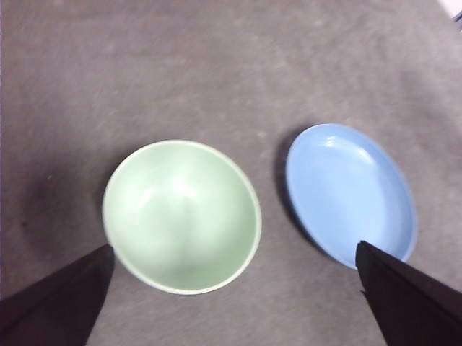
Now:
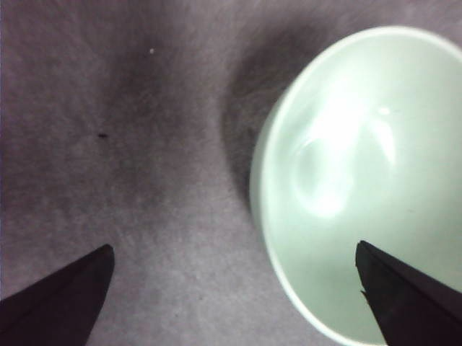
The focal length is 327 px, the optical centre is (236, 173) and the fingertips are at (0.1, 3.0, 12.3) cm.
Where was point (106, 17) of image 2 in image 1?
[22, 165]
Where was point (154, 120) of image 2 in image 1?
[54, 211]
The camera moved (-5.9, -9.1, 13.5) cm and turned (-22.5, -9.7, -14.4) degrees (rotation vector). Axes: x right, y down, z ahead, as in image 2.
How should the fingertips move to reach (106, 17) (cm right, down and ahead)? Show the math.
In image 1: (22, 165)
Lens distortion: small
Without the rotation = (22, 165) rotated by (22.5, 9.7, 14.4) degrees = (99, -14)
Shift in y = -14 - 17 = -31 px
Pixels from centre = -14 - 173 = -187 px
Depth = (focal length · move down - pixels from centre · move ahead) / shift = (327 · (-9.1) - (-187) · 13.5) / (-31) = (-2975.7 - (-2524.5)) / (-31) = -451.2 / (-31) = 14.6 cm
Right of the camera = (x - centre x) · depth / focal length = (106 - 236) · 14.6 / 327 = -5.8 cm
Down from the camera = (y - centre y) · depth / focal length = (17 - 173) · 14.6 / 327 = -7.0 cm
Offset = (right, down, depth) - fingertips = (-5.8, -7.0, 14.6) - (0.1, 3.0, 12.3) = (-5.9, -10.0, 2.3) cm
Between the fingers? no
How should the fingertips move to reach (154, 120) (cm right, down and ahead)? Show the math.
In image 1: (54, 211)
Lens distortion: small
Without the rotation = (54, 211) rotated by (22.5, 9.7, 14.4) degrees = (125, 43)
Shift in y = 43 - 120 = -77 px
Pixels from centre = 43 - 173 = -130 px
Depth = (focal length · move down - pixels from centre · move ahead) / shift = (327 · (-9.1) - (-130) · 13.5) / (-77) = (-2975.7 - (-1755)) / (-77) = -1220.7 / (-77) = 15.9 cm
Right of the camera = (x - centre x) · depth / focal length = (154 - 236) · 15.9 / 327 = -4.0 cm
Down from the camera = (y - centre y) · depth / focal length = (120 - 173) · 15.9 / 327 = -2.6 cm
Offset = (right, down, depth) - fingertips = (-4.0, -2.6, 15.9) - (0.1, 3.0, 12.3) = (-4.1, -5.6, 3.6) cm
Between the fingers? no
